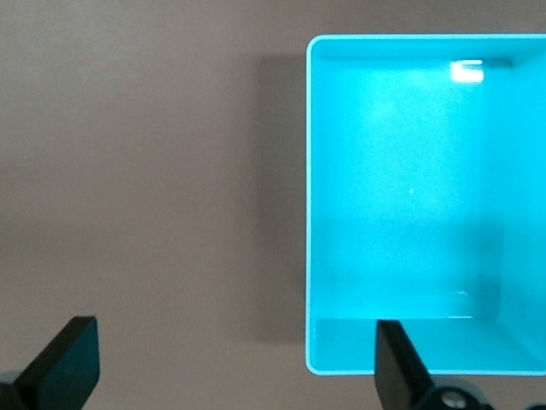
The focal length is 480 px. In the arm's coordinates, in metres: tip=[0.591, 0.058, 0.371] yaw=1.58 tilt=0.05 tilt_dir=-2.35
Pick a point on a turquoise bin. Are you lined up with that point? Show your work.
Turquoise bin: pixel (442, 132)
Going straight down, the gripper lands at: (270, 183)
Gap right in the picture ≈ 0.193 m
Gap up in the picture ≈ 0.055 m
Picture right, in the arm's axes = (cos(yaw), sin(yaw)) = (cos(1.58), sin(1.58)) = (-0.009, 1.000)
Picture up, in the arm's axes = (-sin(yaw), cos(yaw)) = (-1.000, -0.009)
Move = gap right · picture right + gap up · picture up = 0.193 · (-0.009, 1.000) + 0.055 · (-1.000, -0.009) = (-0.057, 0.193) m
New position = tip + move = (0.591, 0.058) + (-0.057, 0.193) = (0.534, 0.251) m
Distance to move = √((-0.057)² + 0.193²) = 0.201 m
Lined up (within 0.02 m)? 0.201 ≥ 0.02, so no
